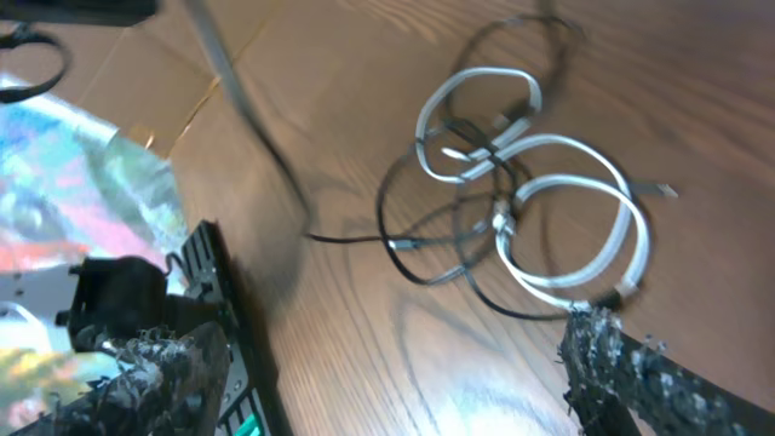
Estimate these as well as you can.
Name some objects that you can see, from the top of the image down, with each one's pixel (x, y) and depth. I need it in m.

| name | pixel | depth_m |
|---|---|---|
| thin black cable | [563, 36] | 0.341 |
| thin black cable | [466, 130] | 0.368 |
| thin black cable | [405, 236] | 0.365 |

